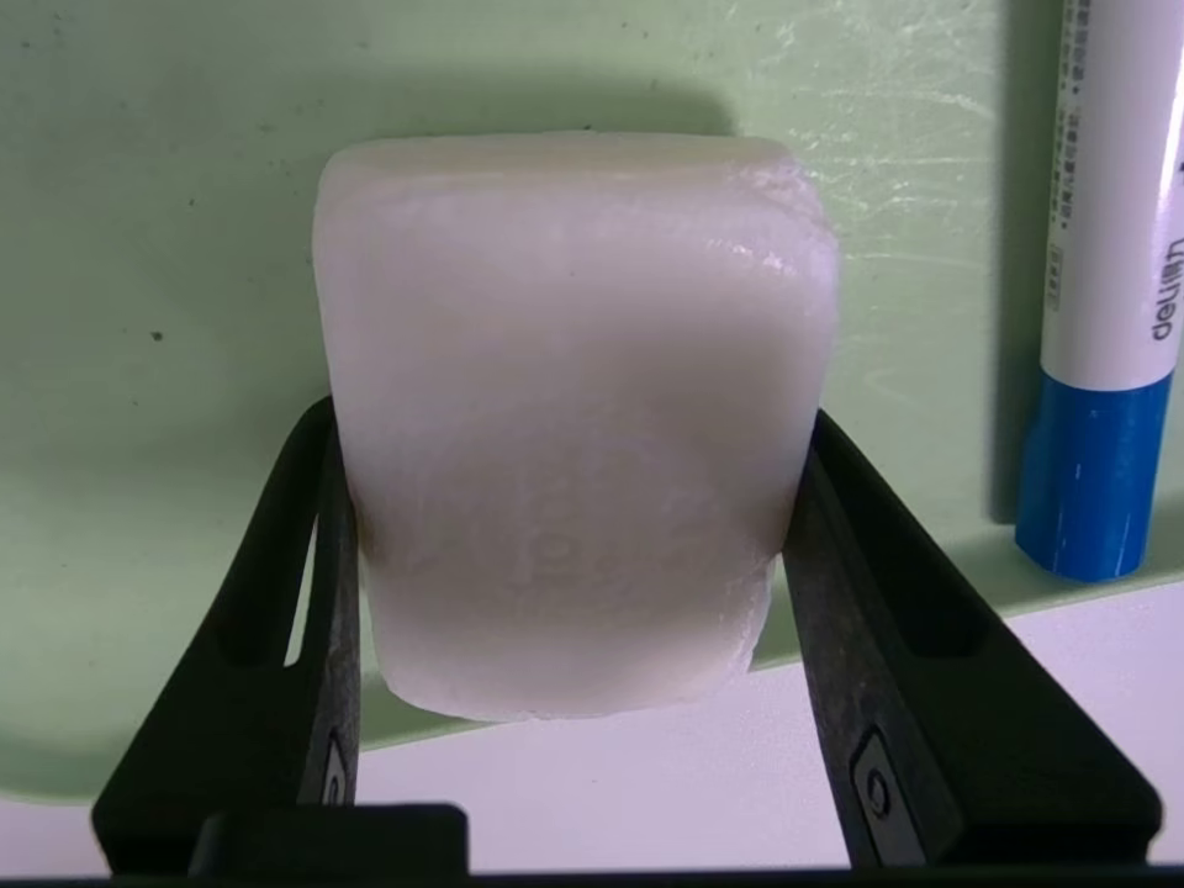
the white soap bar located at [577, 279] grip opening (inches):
2.4
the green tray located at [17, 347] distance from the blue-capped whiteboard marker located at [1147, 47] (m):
0.147
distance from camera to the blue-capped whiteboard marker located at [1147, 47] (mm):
84
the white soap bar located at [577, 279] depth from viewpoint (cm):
9.2
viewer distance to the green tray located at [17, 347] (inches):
4.6
